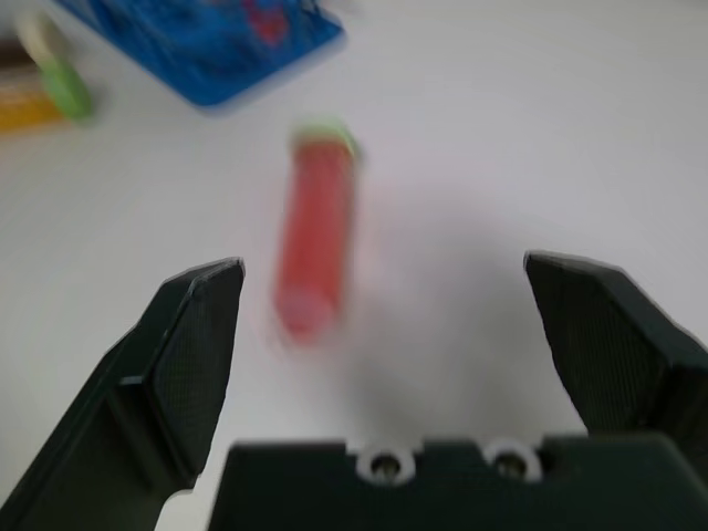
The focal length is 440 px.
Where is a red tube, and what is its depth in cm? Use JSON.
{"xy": [316, 229], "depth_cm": 19.3}
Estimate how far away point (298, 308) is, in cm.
17.5
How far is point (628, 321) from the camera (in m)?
0.067
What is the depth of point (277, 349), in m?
0.180
